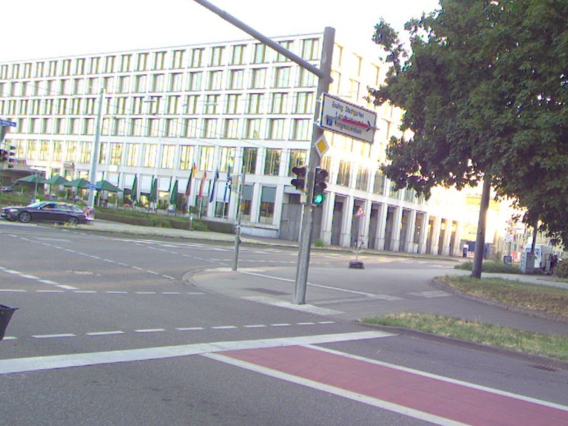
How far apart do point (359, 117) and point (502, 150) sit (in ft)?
11.9

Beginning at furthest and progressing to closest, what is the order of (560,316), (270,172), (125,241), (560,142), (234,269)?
(270,172) > (125,241) > (234,269) > (560,316) > (560,142)

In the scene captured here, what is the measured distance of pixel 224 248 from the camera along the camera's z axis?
108ft

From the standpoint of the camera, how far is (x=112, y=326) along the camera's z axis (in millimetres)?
9328

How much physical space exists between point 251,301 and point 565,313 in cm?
867

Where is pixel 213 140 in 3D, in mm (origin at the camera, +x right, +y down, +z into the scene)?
(-8477, -8639, 81048)

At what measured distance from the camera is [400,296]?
17.9m

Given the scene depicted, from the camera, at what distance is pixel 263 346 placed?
8872mm

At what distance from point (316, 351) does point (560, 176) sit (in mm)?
7998

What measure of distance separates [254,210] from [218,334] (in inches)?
2582

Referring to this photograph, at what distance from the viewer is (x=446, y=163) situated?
16483 millimetres

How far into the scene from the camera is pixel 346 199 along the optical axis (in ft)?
247

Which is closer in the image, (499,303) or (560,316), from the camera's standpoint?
(560,316)

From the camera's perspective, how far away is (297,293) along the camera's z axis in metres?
17.2

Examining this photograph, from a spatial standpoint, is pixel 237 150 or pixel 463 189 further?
pixel 237 150

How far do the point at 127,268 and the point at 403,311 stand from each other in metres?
8.57

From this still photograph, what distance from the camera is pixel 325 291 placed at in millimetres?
18073

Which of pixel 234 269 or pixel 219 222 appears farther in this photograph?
pixel 219 222

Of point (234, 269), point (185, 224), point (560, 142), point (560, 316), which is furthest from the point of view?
point (185, 224)

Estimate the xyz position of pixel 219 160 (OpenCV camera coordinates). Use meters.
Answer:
(-7.67, -6.25, 80.18)

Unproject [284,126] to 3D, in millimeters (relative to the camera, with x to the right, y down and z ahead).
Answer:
(297, -9560, 73072)

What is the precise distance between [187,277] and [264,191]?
55.6 meters

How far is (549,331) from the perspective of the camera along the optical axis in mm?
13428
